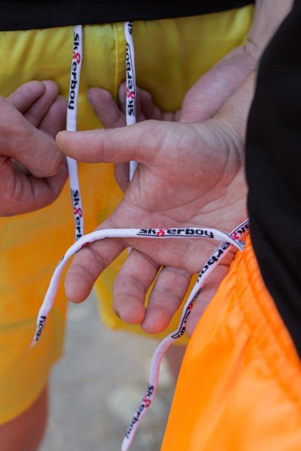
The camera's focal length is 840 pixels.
the white drawstring cord located at column 74, row 128 camera range = 592 millimeters
